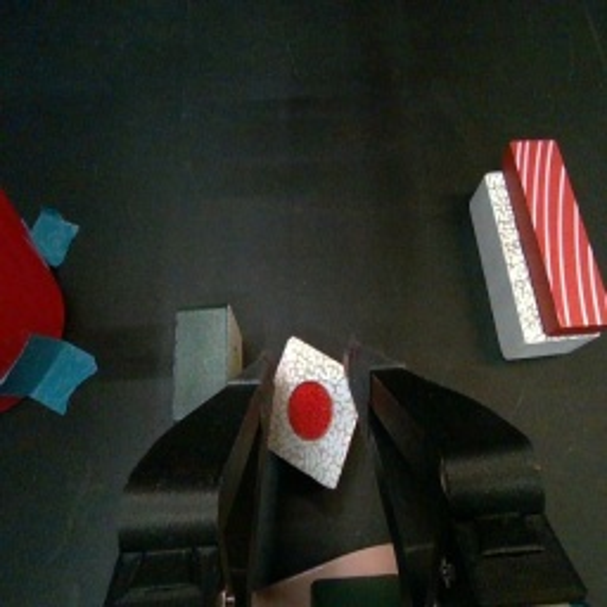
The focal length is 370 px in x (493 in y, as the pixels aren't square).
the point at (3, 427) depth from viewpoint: 174 mm
